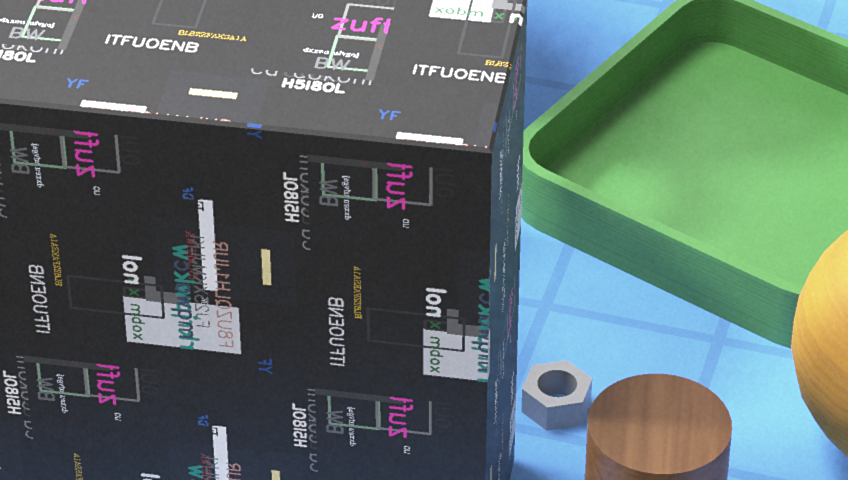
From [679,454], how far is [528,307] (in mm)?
145

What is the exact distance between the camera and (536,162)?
2.705ft

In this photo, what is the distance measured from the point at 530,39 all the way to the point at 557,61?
13 mm

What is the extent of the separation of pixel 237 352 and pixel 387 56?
0.253 ft

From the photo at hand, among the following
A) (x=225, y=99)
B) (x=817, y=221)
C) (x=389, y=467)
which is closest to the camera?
(x=225, y=99)

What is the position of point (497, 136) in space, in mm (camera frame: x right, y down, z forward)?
(15, -22, 621)

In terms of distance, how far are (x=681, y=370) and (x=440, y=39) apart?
16.5 centimetres

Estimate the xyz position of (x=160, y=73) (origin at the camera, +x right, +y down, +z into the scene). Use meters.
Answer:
(-0.056, -0.036, 0.633)

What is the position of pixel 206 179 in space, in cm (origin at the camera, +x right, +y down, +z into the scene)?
(-4.6, -1.3, 63.1)

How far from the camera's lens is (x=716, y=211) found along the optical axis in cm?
81.7

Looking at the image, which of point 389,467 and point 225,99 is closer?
point 225,99

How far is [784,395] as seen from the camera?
0.766m

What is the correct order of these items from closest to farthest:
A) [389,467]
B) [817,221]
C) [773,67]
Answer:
[389,467]
[817,221]
[773,67]

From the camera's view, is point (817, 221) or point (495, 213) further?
point (817, 221)

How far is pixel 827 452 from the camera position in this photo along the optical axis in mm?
750

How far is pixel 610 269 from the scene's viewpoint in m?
0.803

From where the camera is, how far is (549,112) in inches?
32.43

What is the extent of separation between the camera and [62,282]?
0.657m

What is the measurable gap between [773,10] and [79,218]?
28.6 cm

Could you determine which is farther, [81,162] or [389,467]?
[389,467]

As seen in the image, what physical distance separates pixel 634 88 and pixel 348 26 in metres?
0.226

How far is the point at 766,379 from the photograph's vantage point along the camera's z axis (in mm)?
770

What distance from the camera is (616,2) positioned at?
0.896m
